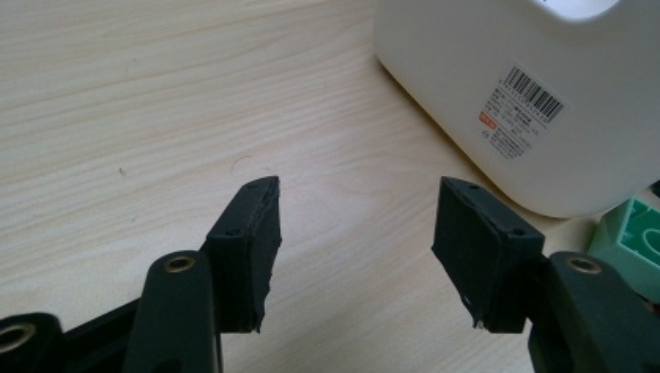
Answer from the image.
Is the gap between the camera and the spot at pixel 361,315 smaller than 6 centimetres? no
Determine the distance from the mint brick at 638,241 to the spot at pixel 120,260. 22 centimetres
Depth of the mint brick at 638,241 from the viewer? 14 centimetres
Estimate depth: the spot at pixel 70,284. 14 centimetres
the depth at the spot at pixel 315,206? 16 centimetres
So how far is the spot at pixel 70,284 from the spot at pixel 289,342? 9 centimetres
